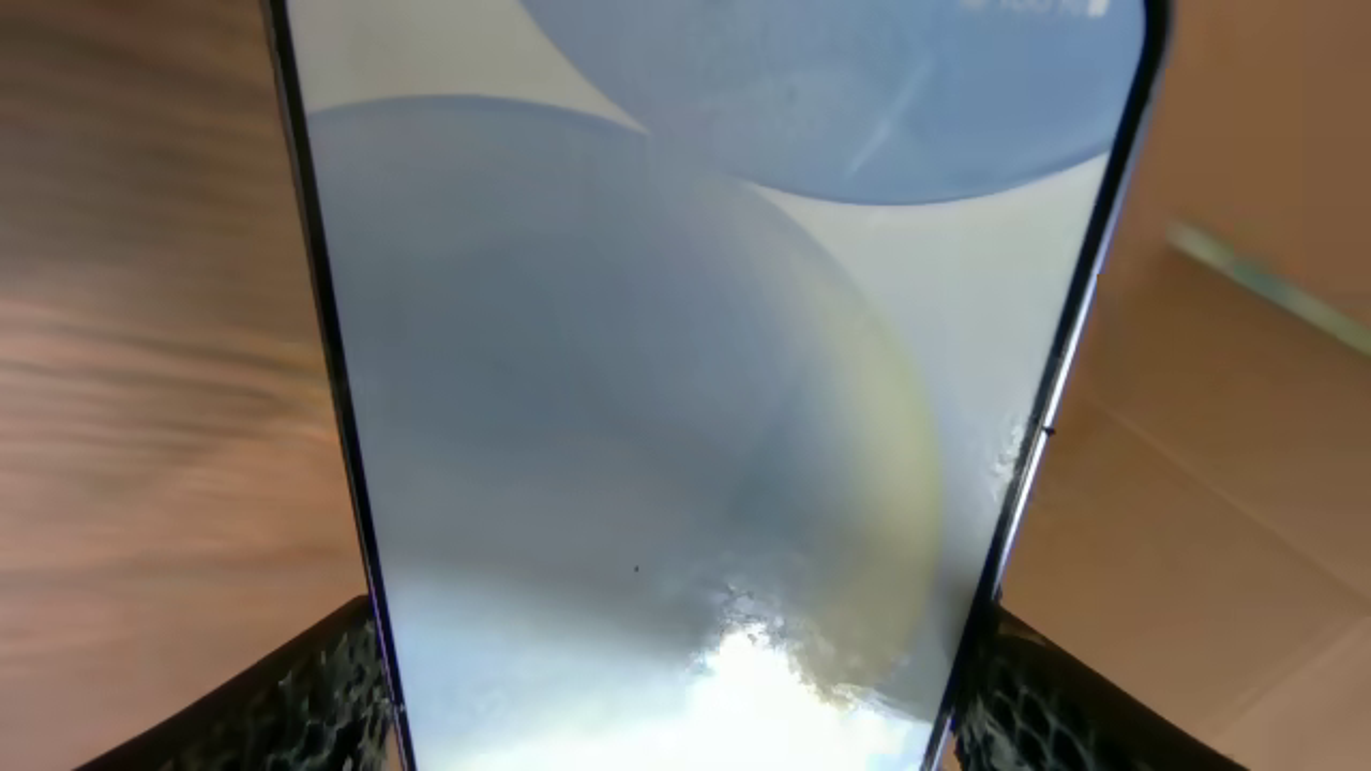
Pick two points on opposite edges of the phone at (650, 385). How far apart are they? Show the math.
Actual span ≈ 7.5 cm
Edge pixels: (335, 385), (1061, 385)
Span in pixels = 1061 − 335 = 726 px
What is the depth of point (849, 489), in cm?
7.6
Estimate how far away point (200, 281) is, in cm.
14.2
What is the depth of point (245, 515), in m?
0.19
